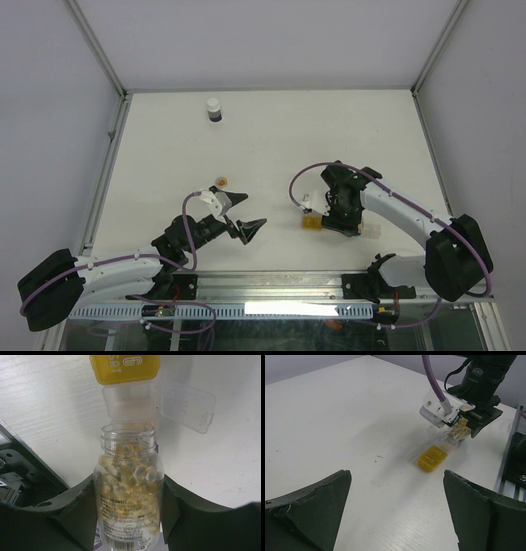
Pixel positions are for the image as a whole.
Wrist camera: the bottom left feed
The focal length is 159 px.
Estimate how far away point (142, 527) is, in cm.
10.6
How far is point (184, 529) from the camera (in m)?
0.072
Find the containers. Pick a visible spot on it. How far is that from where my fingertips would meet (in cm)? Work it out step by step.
Where the fingertips would meet: pixel (129, 473), depth ≈ 14.9 cm
Containers: pixel (124, 367), depth ≈ 9.7 cm
Forward = object depth - fingertip depth = 9.7 - 14.9 = -5.2 cm
Right of the fingertips ≈ -0.3 cm
Down from the fingertips ≈ -7.1 cm
Total distance = √(forward² + right² + down²) = √((-5.2)² + (-0.3)² + (-7.1)²) = 8.8 cm
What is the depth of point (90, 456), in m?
0.193
